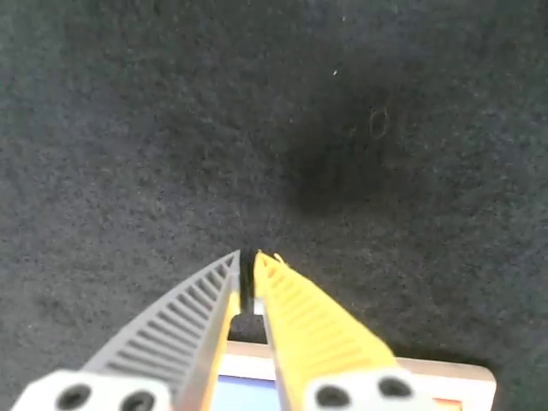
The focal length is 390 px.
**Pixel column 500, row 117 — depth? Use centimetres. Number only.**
12.1

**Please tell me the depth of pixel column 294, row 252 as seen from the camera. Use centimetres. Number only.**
14.2

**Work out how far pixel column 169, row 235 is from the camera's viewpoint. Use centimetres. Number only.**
14.1

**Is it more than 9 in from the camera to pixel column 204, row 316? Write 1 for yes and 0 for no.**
0

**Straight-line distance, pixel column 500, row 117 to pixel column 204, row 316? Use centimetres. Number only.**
10.6

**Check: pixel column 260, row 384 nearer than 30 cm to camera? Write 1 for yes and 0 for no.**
1

